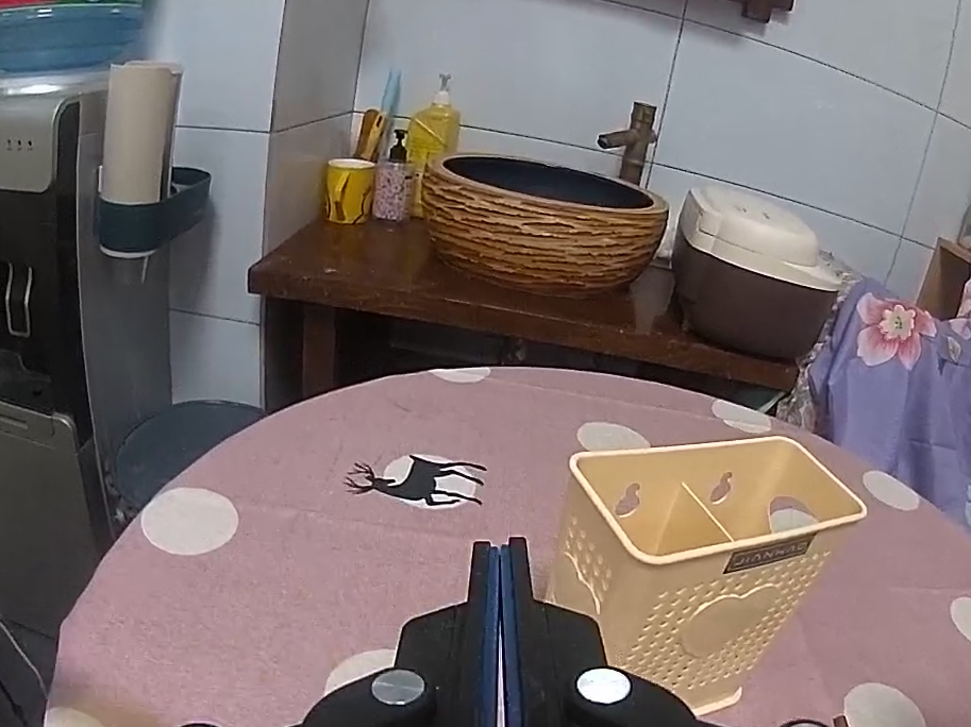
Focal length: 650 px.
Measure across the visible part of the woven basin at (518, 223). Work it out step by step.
Real size ~ 34.3 cm
Edges: (423, 205), (656, 249)
Size in the image = sqrt((656 - 423)**2 + (249 - 205)**2) = 237 px
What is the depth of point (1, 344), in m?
0.727
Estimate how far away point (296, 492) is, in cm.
46.2
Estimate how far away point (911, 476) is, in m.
0.829
